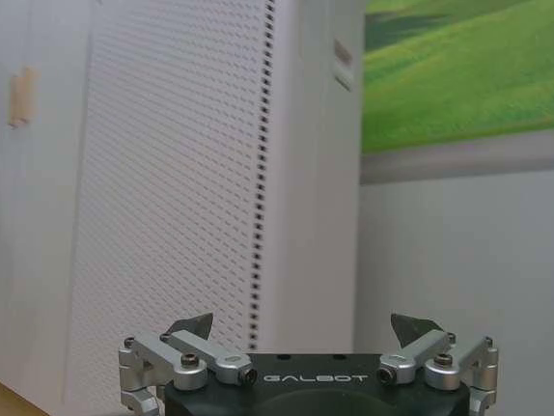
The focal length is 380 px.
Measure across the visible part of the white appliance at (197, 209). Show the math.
Physical size ≈ 59.8 cm
Edge pixels: (78, 205), (356, 215)
Apparent size = √((356 − 78)² + (215 − 205)²) = 278 px
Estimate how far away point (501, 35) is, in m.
0.831
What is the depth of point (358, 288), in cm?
99.7
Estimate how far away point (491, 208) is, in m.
0.824
